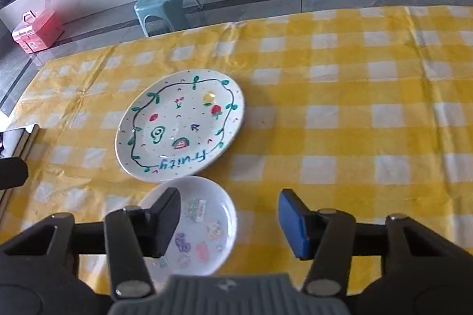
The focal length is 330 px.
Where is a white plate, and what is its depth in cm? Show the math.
Pixel: (180, 124)
Edges: (130, 174), (228, 76)
Apparent size = √((228 - 130)² + (174 - 76)²) = 139 px
Actual size ≈ 14.4 cm
Depth = focal length × actual size / apparent size = 330 × 14.4 / 139 = 34.2 cm
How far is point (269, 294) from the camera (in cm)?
5.4
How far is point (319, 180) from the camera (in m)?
0.255
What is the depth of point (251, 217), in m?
0.253
